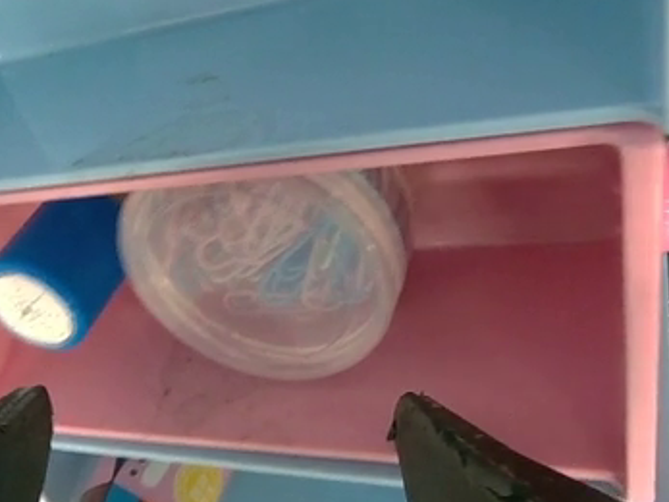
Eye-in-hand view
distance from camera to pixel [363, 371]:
177 mm
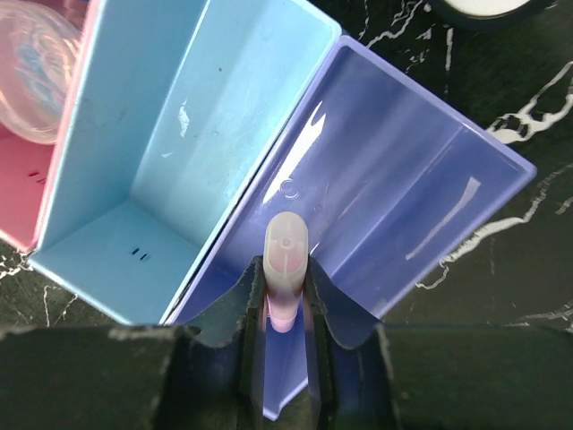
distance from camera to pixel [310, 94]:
111 mm
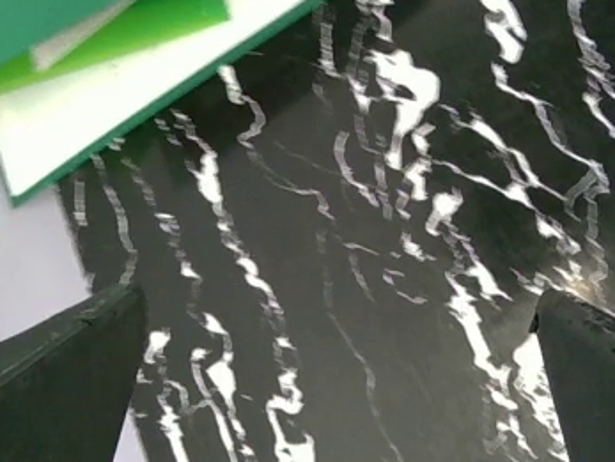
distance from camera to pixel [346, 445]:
353 mm
